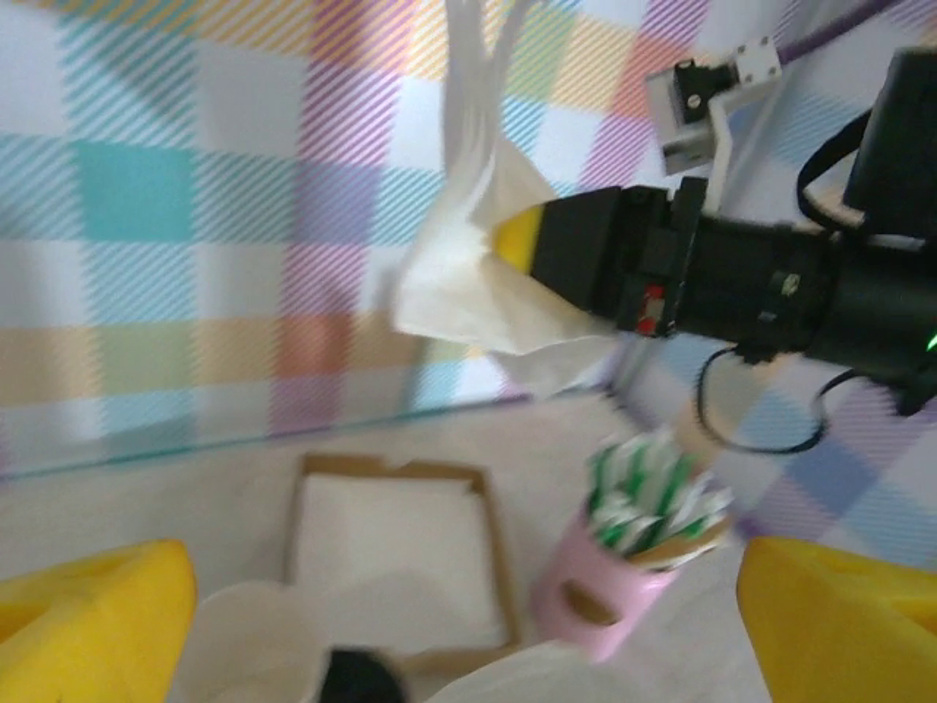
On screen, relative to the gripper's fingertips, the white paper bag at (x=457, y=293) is higher.
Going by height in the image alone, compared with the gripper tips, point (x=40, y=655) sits lower.
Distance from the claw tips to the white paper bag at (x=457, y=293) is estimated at 20 cm.
